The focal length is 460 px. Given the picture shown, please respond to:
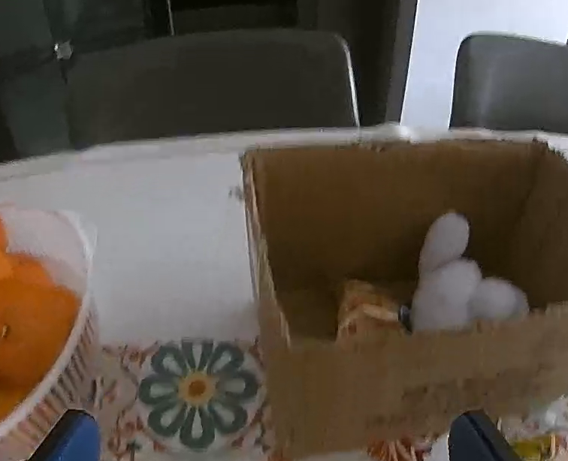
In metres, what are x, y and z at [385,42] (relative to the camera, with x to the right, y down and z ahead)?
(0.337, -0.634, 1.431)

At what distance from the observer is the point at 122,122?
56.1cm

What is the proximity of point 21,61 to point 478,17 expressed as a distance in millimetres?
1501

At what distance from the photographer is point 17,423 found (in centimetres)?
23.5

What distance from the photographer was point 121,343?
360 millimetres

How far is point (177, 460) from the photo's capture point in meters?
0.291

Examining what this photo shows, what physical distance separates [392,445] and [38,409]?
24.9cm

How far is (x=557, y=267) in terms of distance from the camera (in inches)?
12.39

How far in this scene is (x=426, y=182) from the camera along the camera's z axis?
1.047 ft

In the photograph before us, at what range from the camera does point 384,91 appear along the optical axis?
4.940 ft

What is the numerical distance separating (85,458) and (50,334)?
0.625ft

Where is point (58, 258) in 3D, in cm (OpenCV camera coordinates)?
(-20.2, 2.1, 37.9)

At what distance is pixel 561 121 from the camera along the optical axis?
63.7cm

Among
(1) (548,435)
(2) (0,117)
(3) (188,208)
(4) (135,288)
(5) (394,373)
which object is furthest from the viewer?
(2) (0,117)

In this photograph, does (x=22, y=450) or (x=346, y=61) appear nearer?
(x=22, y=450)

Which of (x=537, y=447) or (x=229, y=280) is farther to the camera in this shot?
(x=229, y=280)

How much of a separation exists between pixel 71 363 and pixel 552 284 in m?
0.367

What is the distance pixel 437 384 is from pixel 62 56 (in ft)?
5.034

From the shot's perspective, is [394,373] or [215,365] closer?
[394,373]

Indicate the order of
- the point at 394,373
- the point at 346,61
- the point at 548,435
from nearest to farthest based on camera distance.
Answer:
the point at 394,373, the point at 548,435, the point at 346,61

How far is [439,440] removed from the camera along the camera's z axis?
0.299 meters

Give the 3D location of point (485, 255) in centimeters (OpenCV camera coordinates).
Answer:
(17.9, 1.9, 38.3)

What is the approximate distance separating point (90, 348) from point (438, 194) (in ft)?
0.933
